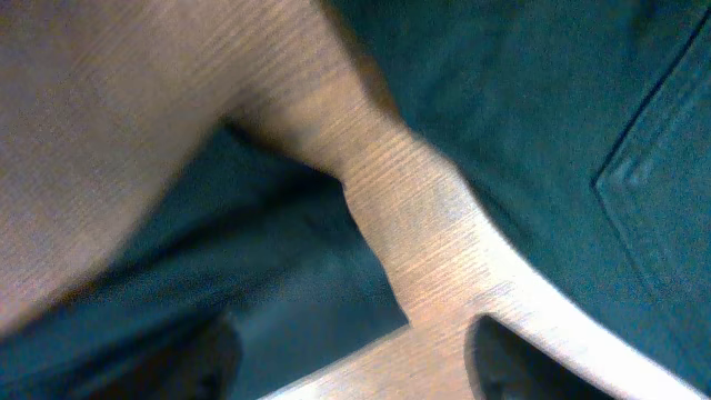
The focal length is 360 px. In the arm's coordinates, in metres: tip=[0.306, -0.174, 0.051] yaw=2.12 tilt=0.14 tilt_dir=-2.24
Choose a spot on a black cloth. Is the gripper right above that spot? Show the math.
Black cloth: pixel (551, 89)
Going straight down, the gripper lands at: (359, 240)
Gap right in the picture ≈ 0.063 m
Gap up in the picture ≈ 0.061 m
Picture right, in the arm's axes = (cos(yaw), sin(yaw)) = (cos(2.12), sin(2.12)) = (-0.522, 0.853)
Picture up, in the arm's axes = (-sin(yaw), cos(yaw)) = (-0.853, -0.522)
Move = gap right · picture right + gap up · picture up = 0.063 · (-0.522, 0.853) + 0.061 · (-0.853, -0.522) = (-0.085, 0.022) m
Target = tip + move = (0.306, -0.174) + (-0.085, 0.022) = (0.221, -0.152) m
Length of the move = √((-0.085)² + 0.022²) = 0.088 m
Lined up (within 0.02 m)? 0.088 ≥ 0.02, so no
